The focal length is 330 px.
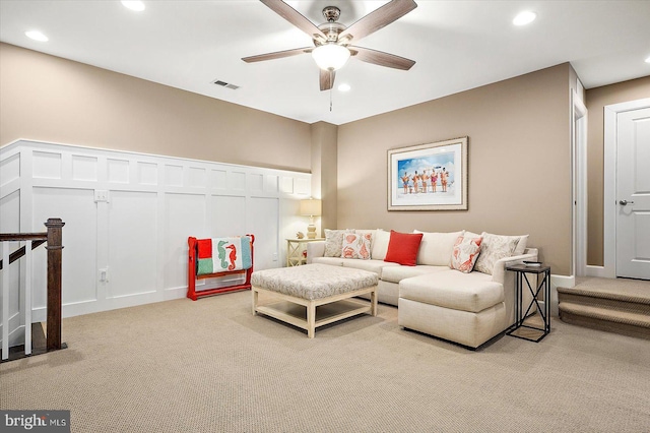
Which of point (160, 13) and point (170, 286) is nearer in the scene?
point (160, 13)

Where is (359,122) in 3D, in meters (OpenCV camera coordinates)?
(0.60, -1.66, 5.90)

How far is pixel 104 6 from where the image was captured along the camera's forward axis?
2.72 meters

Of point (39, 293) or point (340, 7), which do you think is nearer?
point (340, 7)

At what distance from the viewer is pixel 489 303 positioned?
281 centimetres

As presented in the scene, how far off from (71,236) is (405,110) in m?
4.71

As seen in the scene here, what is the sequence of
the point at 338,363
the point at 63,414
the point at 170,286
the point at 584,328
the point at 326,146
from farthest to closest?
the point at 326,146 > the point at 170,286 > the point at 584,328 > the point at 338,363 > the point at 63,414

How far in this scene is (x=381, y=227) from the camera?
18.2 feet

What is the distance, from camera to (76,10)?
2787 mm

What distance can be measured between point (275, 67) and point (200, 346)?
3.04 m

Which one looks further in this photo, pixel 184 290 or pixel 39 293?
pixel 184 290

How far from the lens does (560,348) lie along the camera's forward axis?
279 cm

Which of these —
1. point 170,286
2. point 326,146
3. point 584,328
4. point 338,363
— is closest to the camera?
point 338,363

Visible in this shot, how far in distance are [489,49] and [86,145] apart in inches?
176

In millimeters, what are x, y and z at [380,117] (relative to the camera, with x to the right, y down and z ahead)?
(922, -1650, 5559)

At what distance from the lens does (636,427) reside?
1.73 metres

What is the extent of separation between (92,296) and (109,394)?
2.20 metres

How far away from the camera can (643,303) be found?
3137 millimetres

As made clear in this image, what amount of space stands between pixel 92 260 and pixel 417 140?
4533 millimetres

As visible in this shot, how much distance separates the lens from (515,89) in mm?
4043

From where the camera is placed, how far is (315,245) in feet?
17.1

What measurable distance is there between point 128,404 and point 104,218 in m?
2.62

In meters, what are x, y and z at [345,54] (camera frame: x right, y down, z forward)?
(0.16, -1.28, 2.64)
